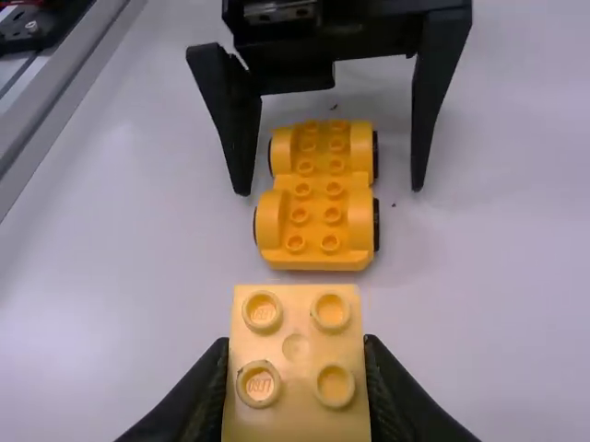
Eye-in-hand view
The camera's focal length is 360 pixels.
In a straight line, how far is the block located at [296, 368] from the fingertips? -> Distance from the claw tips to the block located at [296, 368] is estimated at 8mm.
